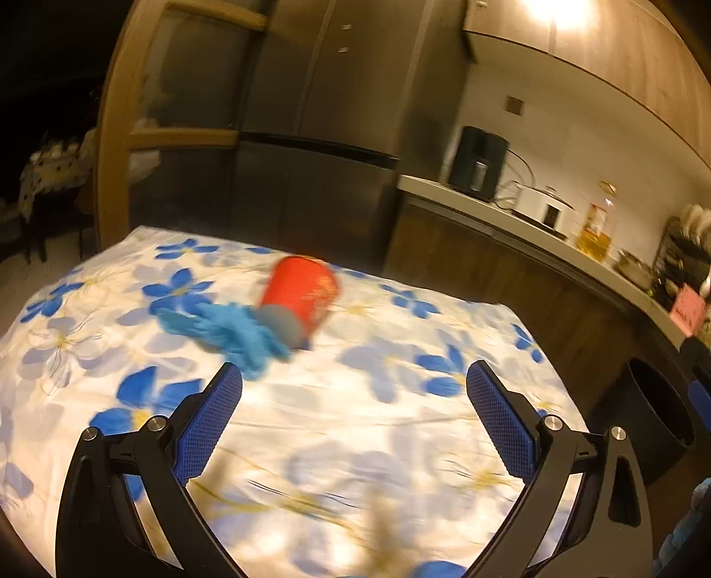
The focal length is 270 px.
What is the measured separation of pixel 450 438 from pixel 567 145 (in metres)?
1.43

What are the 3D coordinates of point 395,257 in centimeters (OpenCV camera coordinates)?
(14.7, -11.6, 94.8)

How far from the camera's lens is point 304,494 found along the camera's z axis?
0.13m

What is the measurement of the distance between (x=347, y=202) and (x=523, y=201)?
2.279ft

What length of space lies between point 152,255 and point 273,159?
72.9 cm

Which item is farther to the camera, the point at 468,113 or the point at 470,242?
the point at 468,113

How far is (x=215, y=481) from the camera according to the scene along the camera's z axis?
121 millimetres

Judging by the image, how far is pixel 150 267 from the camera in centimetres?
29.1

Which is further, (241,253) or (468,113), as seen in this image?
(468,113)

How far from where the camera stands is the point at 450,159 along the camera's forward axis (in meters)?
1.21

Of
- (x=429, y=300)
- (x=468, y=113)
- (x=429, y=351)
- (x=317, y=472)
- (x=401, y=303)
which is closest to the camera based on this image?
(x=317, y=472)

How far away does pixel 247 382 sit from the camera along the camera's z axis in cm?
20.1

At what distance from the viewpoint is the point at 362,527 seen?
0.12m

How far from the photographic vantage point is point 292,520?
0.379ft

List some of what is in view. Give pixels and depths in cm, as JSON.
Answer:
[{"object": "crumpled blue glove", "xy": [227, 331], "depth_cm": 20.7}, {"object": "flowered tablecloth", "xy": [356, 423], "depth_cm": 19.4}, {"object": "red can", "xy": [301, 297], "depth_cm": 24.0}]

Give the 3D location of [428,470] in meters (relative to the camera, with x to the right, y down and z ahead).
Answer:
(0.055, 0.132, 0.166)

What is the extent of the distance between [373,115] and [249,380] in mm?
769

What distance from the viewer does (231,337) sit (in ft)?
0.68
